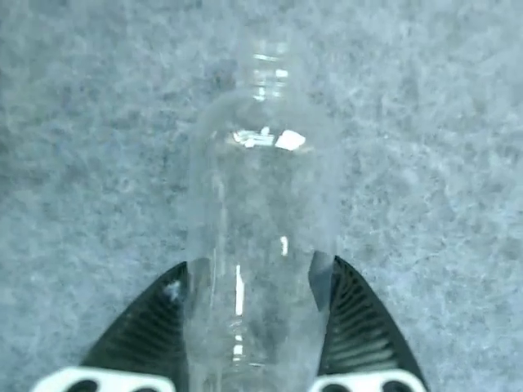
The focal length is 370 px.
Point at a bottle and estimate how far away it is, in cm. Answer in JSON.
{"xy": [264, 192], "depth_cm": 11.5}
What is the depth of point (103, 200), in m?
0.121
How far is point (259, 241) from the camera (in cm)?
11.7
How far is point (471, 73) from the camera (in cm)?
11.9
